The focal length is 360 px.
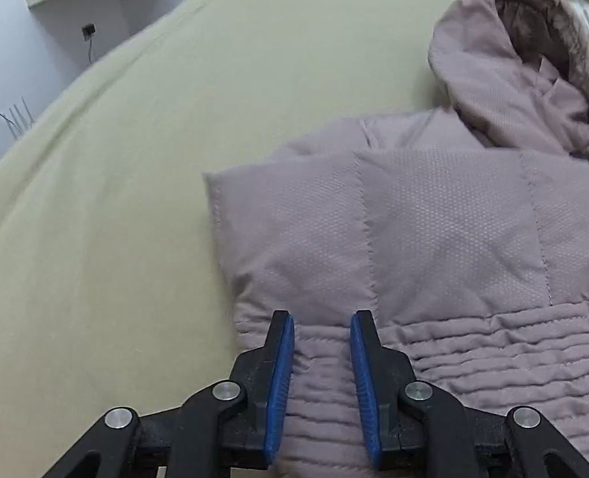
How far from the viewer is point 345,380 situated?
10.4cm

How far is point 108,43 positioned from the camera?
1492 mm

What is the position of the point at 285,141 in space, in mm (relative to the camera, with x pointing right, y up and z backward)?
(-6, 61, -219)

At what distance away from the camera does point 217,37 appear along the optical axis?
0.389 meters

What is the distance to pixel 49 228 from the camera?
18.4 cm

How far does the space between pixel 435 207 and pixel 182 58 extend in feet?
1.144

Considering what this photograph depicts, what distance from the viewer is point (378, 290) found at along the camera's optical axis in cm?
11.6

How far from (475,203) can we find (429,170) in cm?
2.2

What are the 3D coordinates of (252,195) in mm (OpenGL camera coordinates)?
(-17, 18, -143)

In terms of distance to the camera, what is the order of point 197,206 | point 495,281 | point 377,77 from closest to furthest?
point 495,281, point 197,206, point 377,77

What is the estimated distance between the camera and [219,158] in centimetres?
21.3

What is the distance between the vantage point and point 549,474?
46 millimetres

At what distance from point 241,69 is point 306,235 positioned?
0.247 meters

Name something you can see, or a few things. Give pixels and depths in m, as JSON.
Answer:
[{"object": "mauve hooded puffer jacket", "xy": [447, 237], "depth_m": 0.117}]

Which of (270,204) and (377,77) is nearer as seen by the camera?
(270,204)

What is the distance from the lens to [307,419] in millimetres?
99

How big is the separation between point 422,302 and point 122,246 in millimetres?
146
